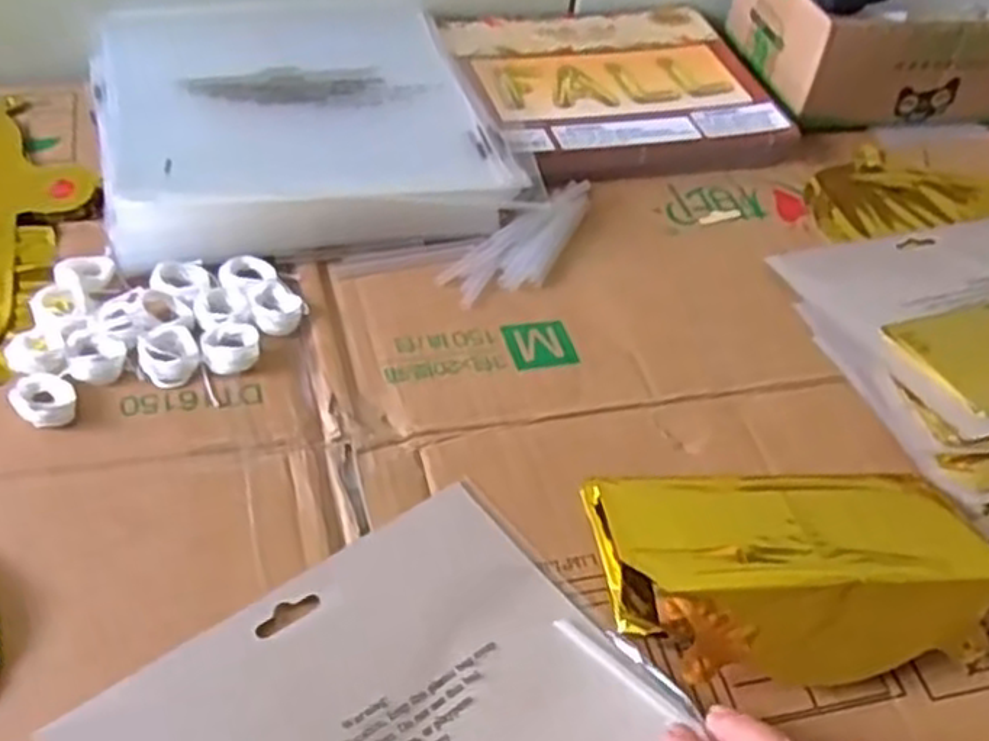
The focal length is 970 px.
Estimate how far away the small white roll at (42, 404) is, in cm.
43.0
